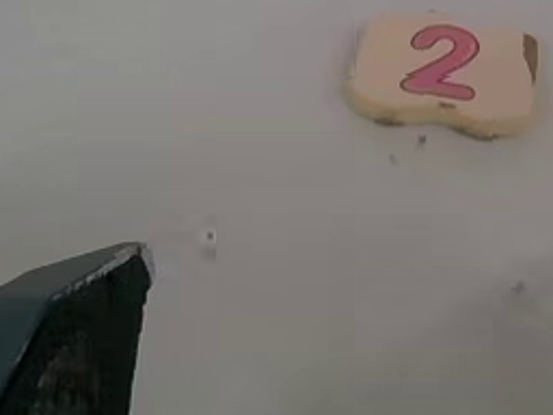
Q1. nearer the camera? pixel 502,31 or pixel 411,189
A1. pixel 411,189

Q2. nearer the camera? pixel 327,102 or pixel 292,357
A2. pixel 292,357

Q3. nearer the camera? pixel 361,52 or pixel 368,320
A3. pixel 368,320

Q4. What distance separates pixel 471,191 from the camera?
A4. approximately 14.0 centimeters

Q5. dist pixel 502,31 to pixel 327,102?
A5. approximately 4.0 centimeters

